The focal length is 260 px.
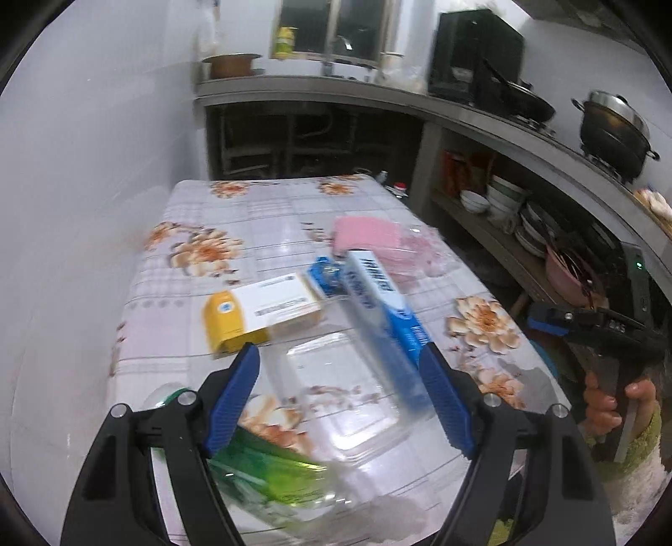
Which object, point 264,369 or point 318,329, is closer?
point 264,369

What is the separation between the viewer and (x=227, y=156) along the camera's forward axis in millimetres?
1306

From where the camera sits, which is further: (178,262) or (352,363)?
(178,262)

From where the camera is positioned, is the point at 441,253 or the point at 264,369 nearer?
the point at 264,369

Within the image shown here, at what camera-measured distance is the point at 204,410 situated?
0.07m

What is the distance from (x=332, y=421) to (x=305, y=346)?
0.09 m

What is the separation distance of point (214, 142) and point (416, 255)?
46.32 inches

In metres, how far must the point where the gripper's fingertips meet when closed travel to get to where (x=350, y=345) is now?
0.17

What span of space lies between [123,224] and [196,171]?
790 millimetres

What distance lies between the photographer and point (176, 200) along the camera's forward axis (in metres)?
0.49

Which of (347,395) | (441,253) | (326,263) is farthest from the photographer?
(441,253)

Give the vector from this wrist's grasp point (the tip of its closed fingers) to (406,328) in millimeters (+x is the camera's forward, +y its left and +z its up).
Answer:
(120, -72, -11)

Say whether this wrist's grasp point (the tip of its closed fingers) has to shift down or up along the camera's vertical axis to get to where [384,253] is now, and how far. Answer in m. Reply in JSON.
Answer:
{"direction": "up", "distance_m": 0.081}

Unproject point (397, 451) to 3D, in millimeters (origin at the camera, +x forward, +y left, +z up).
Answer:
(205, -59, -162)

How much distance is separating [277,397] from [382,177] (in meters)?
1.28

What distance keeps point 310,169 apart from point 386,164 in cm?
49.0

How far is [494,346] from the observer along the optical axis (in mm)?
308

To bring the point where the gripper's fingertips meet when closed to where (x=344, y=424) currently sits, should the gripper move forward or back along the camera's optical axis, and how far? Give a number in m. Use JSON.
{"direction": "forward", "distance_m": 0.093}

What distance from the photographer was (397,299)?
278 millimetres

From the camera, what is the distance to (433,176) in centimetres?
102.3

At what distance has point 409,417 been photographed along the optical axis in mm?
233

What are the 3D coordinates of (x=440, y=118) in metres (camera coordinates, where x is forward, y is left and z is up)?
(0.846, -0.432, 0.682)

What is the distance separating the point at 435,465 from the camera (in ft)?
0.63

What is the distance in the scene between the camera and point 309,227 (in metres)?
0.48

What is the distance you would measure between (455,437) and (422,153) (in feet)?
3.97

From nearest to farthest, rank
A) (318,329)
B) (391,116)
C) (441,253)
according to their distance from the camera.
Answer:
(318,329) < (441,253) < (391,116)

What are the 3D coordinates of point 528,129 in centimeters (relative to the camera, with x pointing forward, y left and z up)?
(47.4, -54.0, 42.9)
